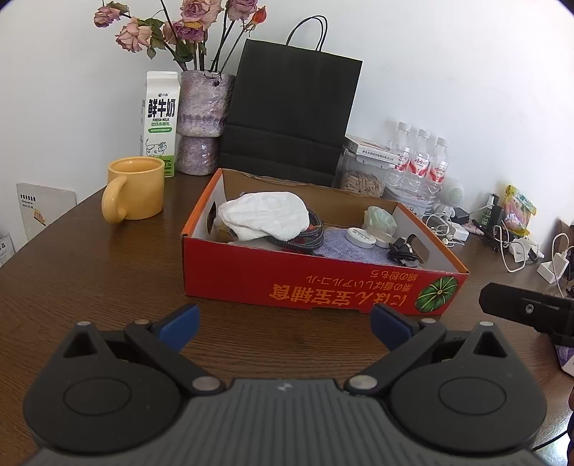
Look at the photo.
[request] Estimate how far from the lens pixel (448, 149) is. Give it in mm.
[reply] Roughly 635mm.
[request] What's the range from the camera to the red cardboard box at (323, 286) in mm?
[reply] Depth: 259mm.
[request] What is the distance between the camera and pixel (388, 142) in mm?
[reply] Looks like 626mm.
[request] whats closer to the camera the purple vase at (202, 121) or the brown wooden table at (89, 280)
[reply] The brown wooden table, I think.
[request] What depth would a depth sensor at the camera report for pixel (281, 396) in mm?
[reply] About 54mm.
